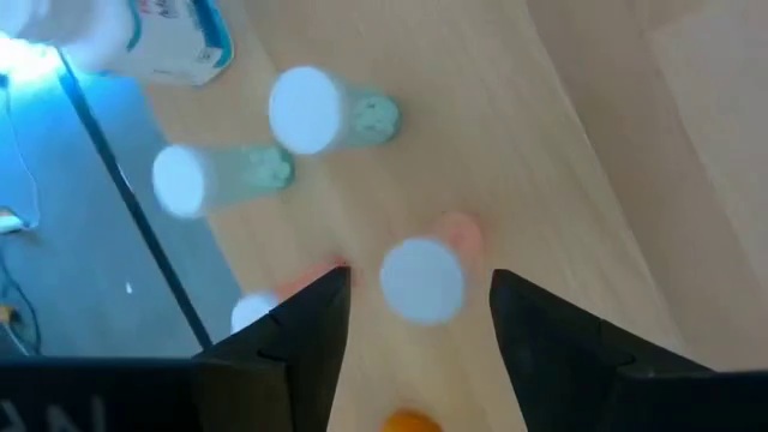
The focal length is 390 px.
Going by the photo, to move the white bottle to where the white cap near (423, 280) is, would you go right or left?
right

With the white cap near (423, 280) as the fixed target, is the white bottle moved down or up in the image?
down

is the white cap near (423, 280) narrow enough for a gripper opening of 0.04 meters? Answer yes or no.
yes

